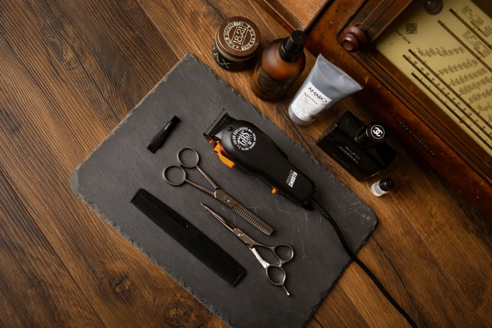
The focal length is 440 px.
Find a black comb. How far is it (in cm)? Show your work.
Pixel: (189, 237)
Endpoints: (135, 194), (240, 278)
Size in pixels = √((240 − 135)² + (278 − 194)²) = 134 px
Physical size ≈ 18.1 cm
Depth = focal length × physical size / size in pixels = 440 × 18.1 / 134 = 59.4 cm
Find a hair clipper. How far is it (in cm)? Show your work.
Pixel: (258, 157)
Endpoints: (212, 122), (312, 197)
Size in pixels = √((312 − 212)² + (197 − 122)²) = 125 px
Physical size ≈ 16.0 cm
Depth = focal length × physical size / size in pixels = 440 × 16.0 / 125 = 56.3 cm
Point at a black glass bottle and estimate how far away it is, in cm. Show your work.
Pixel: (358, 146)
Endpoints: (328, 131), (390, 163)
Size in pixels = √((390 − 328)² + (163 − 131)²) = 70 px
Physical size ≈ 9.2 cm
Depth = focal length × physical size / size in pixels = 440 × 9.2 / 70 = 57.8 cm
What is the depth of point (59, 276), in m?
0.60
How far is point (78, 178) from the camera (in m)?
0.60
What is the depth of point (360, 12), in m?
0.51
